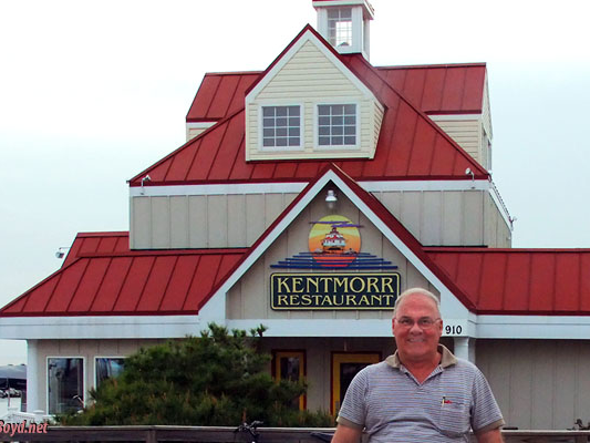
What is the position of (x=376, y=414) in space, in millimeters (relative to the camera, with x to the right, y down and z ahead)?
(456, 1076, 6777)

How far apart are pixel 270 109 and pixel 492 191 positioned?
5682 millimetres

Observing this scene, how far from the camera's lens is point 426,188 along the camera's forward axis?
28.1 metres

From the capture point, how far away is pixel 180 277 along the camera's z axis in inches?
1065

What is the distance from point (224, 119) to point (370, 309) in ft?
29.6

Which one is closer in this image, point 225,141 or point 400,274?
point 400,274

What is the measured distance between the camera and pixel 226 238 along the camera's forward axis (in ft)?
96.7

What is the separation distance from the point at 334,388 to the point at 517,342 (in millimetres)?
4082

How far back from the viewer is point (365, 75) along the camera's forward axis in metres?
32.1

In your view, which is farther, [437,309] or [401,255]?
[401,255]

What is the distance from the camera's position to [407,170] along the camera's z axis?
28.4 meters

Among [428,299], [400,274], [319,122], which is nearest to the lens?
[428,299]

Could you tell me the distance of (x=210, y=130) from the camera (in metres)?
31.2

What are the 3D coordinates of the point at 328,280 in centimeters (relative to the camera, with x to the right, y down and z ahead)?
(68, 121, 2480)

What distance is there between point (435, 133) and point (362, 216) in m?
5.24

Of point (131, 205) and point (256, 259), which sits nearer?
point (256, 259)

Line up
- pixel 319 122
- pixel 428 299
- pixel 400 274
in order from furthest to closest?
1. pixel 319 122
2. pixel 400 274
3. pixel 428 299

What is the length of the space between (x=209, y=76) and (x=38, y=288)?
35.2ft

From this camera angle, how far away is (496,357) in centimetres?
2582

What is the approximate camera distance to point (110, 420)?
16091mm

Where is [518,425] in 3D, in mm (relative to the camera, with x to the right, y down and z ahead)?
(4709, 4301, 25647)

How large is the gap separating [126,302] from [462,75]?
12734 mm

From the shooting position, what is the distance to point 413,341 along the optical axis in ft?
22.0
